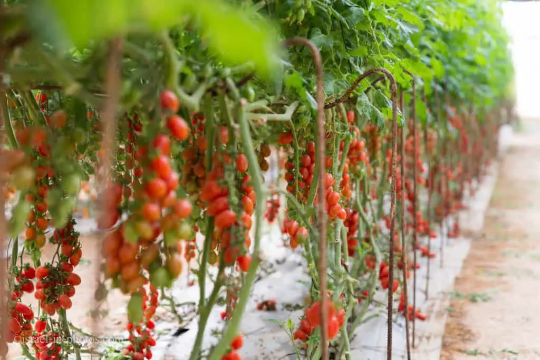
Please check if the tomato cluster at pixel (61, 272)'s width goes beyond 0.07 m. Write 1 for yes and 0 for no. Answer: 1
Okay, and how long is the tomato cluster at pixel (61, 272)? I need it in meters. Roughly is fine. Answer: approx. 0.2 m
